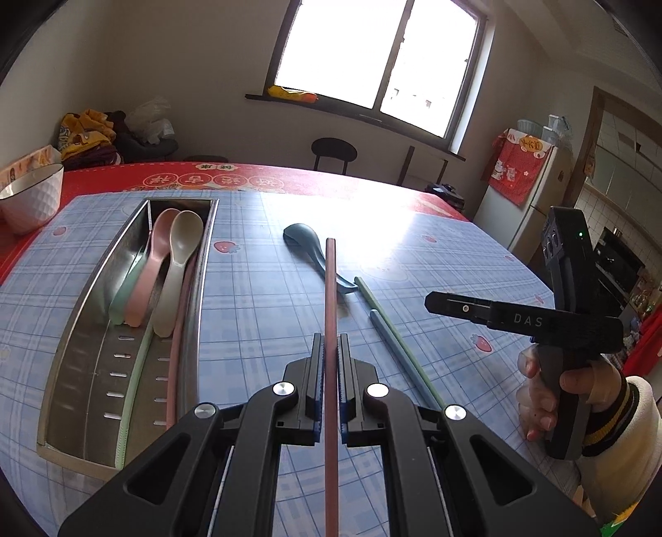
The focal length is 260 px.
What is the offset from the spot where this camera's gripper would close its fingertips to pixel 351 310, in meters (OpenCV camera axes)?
(0.022, -0.001, 0.105)

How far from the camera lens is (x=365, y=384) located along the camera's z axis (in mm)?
85

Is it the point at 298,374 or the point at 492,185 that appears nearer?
the point at 298,374

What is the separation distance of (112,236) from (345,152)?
1.222m

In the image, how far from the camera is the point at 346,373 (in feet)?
0.296

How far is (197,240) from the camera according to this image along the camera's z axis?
23.6 centimetres

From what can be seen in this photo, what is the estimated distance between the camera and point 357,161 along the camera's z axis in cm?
138.9

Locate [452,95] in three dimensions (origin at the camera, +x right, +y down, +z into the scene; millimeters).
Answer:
(935, -1358, 1398)

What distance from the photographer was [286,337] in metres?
0.191

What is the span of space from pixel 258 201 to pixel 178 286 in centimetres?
24.8

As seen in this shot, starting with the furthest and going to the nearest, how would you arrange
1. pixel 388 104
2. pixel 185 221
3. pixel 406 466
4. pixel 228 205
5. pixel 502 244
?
pixel 502 244
pixel 388 104
pixel 228 205
pixel 185 221
pixel 406 466

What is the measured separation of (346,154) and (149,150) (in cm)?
95.4

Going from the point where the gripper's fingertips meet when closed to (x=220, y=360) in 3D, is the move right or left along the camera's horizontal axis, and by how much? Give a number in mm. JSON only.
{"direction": "left", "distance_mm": 74}

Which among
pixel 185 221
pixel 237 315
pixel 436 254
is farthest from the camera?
pixel 436 254

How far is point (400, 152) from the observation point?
143.5 cm

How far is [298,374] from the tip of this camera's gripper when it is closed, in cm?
4.3

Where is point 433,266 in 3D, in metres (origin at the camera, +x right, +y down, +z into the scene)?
(0.155, -0.012, 0.357)

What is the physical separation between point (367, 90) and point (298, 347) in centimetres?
160.4

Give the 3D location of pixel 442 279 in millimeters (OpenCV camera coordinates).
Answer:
(157, 6, 331)

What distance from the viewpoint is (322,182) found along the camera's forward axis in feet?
1.832

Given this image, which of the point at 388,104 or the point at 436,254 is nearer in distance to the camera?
the point at 436,254

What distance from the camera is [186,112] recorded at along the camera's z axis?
893mm

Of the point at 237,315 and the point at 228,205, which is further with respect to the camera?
the point at 228,205

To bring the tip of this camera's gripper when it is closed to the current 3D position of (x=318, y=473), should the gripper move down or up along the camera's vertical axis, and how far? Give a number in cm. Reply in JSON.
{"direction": "down", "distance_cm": 7.8}

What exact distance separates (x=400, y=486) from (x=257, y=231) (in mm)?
308

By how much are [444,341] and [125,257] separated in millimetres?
319

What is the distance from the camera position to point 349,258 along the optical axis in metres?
0.312
